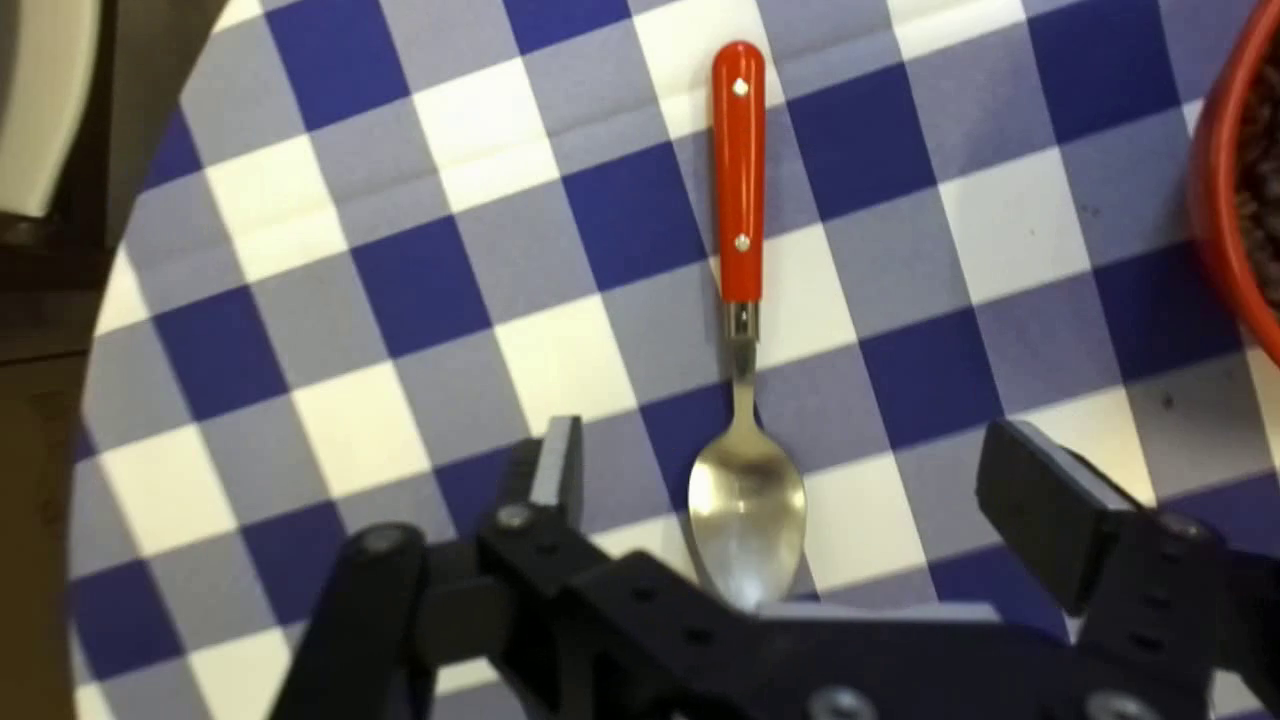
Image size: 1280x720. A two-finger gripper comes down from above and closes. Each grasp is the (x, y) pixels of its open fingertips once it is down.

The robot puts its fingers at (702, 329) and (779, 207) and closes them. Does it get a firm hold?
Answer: No

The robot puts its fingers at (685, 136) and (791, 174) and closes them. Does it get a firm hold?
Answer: Yes

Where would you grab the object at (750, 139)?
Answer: [[685, 229], [792, 226]]

